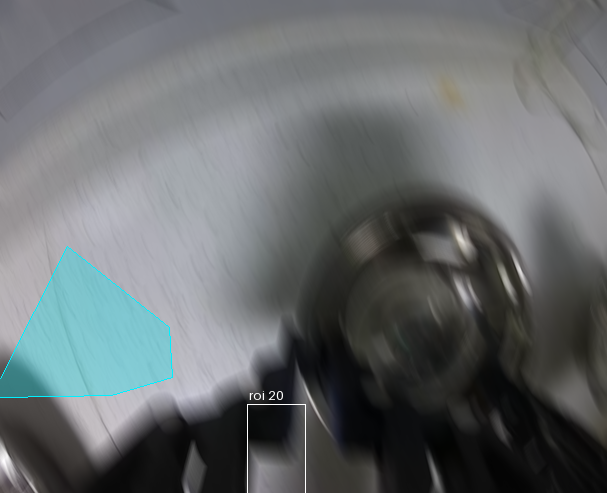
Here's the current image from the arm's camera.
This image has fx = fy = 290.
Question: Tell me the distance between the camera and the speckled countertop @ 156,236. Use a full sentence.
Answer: The speckled countertop @ 156,236 has a depth from the camera of 5.8 inches.

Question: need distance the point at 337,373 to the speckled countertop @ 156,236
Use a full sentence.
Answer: The actual distance between the point at 337,373 and the speckled countertop @ 156,236 is close to 4.8 inches.

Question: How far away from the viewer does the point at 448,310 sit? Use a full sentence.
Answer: The point at 448,310 sits 5.7 inches from the camera.

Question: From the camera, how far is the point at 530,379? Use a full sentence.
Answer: The estimated depth of the point at 530,379 from the camera is 5.9 inches.

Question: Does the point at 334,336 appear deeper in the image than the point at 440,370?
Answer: No

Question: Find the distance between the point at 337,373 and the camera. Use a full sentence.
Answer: The point at 337,373 has a depth from the camera of 3.4 inches.

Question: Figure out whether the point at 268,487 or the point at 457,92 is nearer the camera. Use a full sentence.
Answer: Looking at the point at 457,92 and the point at 268,487, what sits nearer the lens is the point at 268,487.

